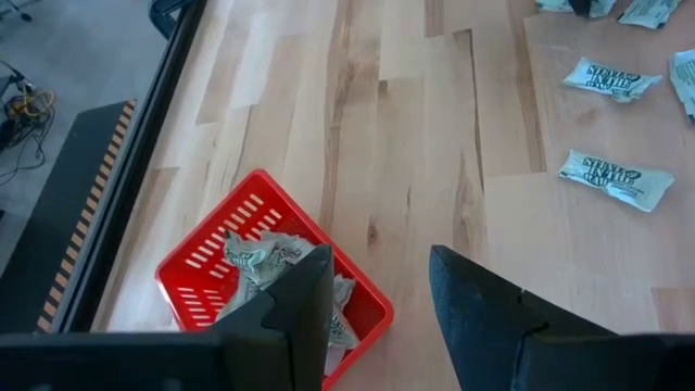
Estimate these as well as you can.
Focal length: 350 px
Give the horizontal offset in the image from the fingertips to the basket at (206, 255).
left 12.4 cm
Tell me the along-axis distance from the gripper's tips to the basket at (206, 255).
approx. 14.7 cm
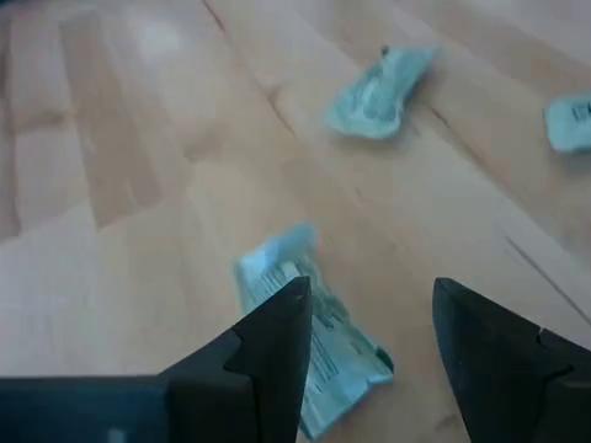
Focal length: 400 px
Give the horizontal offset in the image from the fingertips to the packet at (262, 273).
left 3.3 cm
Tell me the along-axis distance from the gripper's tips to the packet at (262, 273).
approx. 1.5 cm
